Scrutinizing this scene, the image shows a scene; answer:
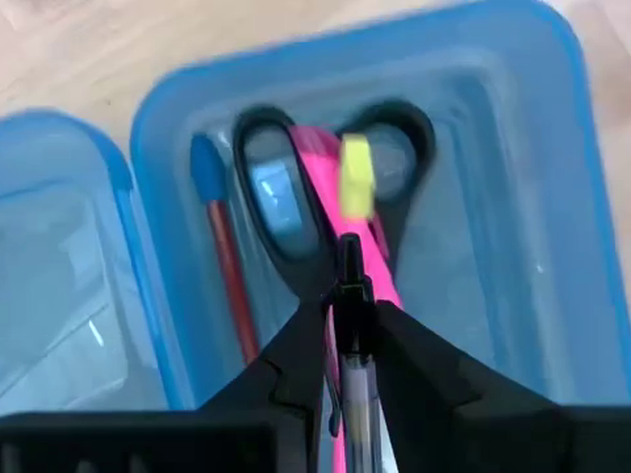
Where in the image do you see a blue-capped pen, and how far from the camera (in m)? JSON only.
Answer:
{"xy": [214, 197], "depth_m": 0.157}

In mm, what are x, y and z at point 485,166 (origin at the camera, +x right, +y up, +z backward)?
(62, 26, -158)

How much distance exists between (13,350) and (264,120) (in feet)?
0.44

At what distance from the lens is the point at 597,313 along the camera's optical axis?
0.16 metres

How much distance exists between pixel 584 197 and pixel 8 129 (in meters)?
0.22

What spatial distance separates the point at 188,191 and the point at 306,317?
0.09 metres

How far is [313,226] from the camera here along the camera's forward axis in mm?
152

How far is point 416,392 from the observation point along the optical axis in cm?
7.2

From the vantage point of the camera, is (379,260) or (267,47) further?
(267,47)

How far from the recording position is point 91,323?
0.16 m

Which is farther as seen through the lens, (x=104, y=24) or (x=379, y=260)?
(x=104, y=24)

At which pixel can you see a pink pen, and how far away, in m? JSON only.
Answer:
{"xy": [320, 164], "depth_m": 0.139}

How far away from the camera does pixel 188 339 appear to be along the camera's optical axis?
164mm

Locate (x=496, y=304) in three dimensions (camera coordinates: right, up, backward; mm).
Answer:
(68, -26, -162)

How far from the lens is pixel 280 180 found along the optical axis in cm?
15.4

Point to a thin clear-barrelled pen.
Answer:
[355, 394]

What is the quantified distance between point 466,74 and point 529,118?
0.03 metres

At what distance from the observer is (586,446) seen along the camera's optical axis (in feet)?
0.12

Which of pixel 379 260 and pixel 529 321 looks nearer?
pixel 379 260

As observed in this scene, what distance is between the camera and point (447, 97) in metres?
0.16
